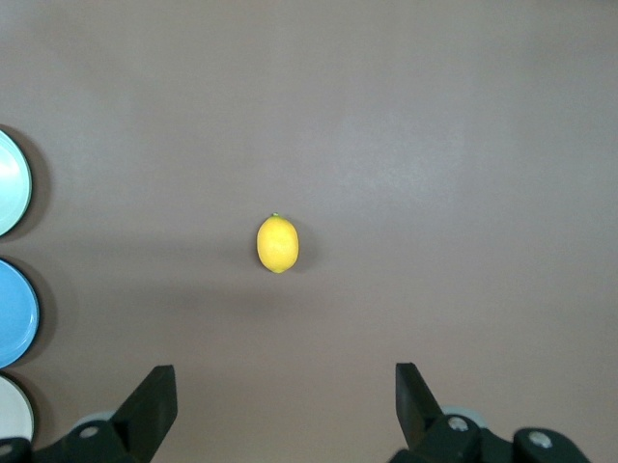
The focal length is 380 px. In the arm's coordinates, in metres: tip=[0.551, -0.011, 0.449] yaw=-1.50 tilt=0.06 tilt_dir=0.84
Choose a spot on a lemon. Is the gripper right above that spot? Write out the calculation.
Lemon: pixel (277, 236)
Spot straight below the gripper: (313, 248)
Offset right in the image ≈ -0.052 m
Offset up in the image ≈ 0.025 m
Image right, in the arm's axes = (cos(yaw), sin(yaw)) = (cos(-1.50), sin(-1.50)) = (0.071, -0.997)
Image up, in the arm's axes = (-sin(yaw), cos(yaw)) = (0.997, 0.071)
Move = offset right × image right + offset up × image up = -0.052 × (0.071, -0.997) + 0.025 × (0.997, 0.071) = (0.021, 0.054) m
Target = tip + move = (0.551, -0.011) + (0.021, 0.054) = (0.572, 0.043) m
Distance to move = √(0.021² + 0.054²) = 0.058 m
Lined up (within 0.02 m)? 0.058 ≥ 0.02, so no
